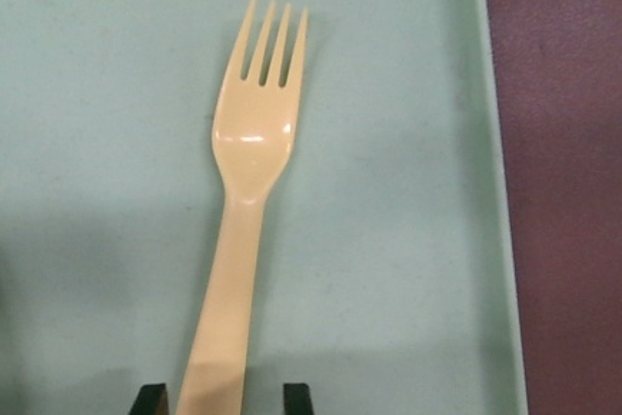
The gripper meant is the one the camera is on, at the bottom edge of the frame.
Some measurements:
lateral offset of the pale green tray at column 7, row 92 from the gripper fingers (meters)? 0.069 m to the left.
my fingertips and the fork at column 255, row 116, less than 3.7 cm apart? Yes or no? no
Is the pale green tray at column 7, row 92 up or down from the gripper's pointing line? Up.
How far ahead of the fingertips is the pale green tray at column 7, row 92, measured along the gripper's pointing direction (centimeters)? About 2.2 cm.
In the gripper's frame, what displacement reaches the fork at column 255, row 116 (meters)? 0.009 m to the right, 0.088 m up, 0.015 m forward.
